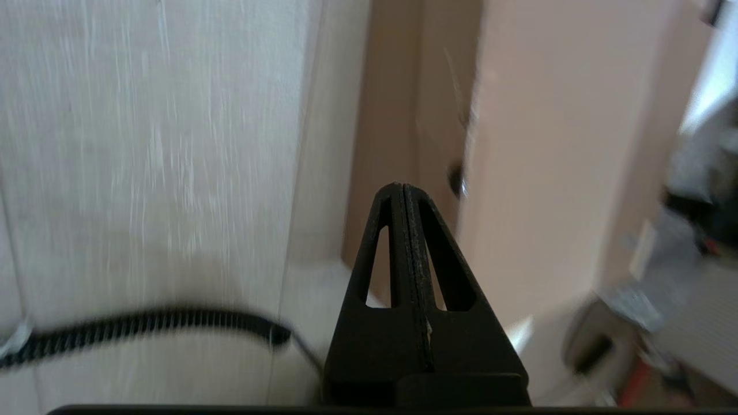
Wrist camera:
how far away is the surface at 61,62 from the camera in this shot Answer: 21.1 centimetres.
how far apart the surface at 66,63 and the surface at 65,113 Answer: 2.8 centimetres.
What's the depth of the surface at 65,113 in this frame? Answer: 21.4 centimetres.
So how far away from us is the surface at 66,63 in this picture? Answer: 21.1 centimetres.
